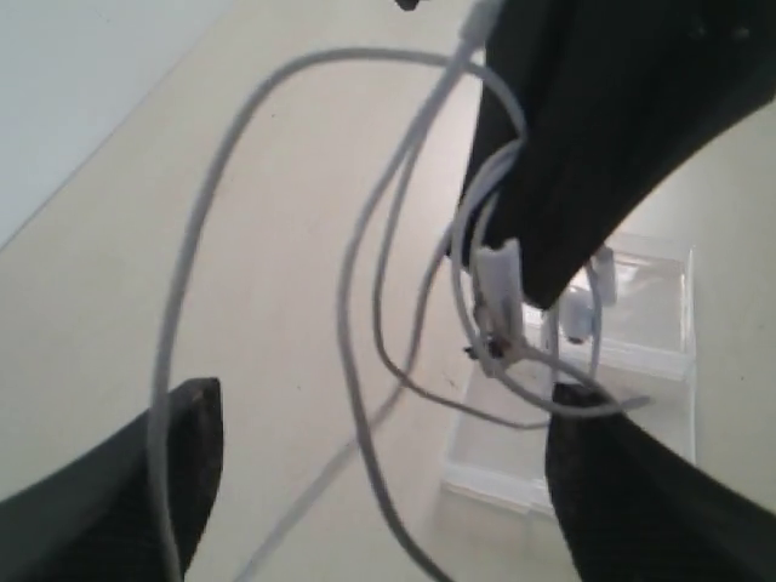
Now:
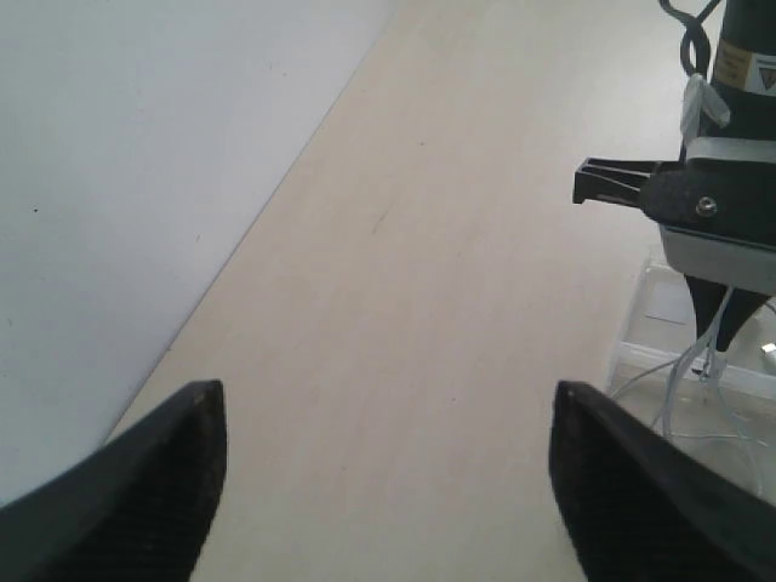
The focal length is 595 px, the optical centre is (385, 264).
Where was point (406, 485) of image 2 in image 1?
[237, 497]
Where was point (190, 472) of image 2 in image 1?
on the gripper
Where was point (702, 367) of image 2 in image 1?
[574, 340]
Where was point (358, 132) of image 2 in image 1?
[198, 103]
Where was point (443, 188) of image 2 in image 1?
[295, 162]
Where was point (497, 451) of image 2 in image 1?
[353, 446]
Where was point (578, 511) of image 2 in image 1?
on the gripper
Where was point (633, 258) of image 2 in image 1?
hidden
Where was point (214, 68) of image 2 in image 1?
out of view
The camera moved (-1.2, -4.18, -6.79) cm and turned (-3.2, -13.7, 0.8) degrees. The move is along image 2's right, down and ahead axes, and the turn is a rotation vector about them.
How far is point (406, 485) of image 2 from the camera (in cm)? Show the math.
Same point in image 1: (237, 497)
Lens distortion: small
Without the rotation = (237, 497) rotated by (3.2, 13.7, -0.8) degrees = (387, 454)
Parallax in y = 454 − 485 = -31 px
Pixels from centre = 454 − 264 = 190 px
Depth = (focal length × move down − pixels from centre × move ahead) ÷ parallax = (595 × (-4.18) − 190 × (-6.79)) ÷ (-31) = (-2487.1 − (-1290.1)) ÷ (-31) = -1197 ÷ (-31) = 38.6 cm
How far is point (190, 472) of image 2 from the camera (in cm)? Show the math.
Same point in image 1: it moves with the camera, so can't triangulate
Estimated depth ≈ 10.1 cm
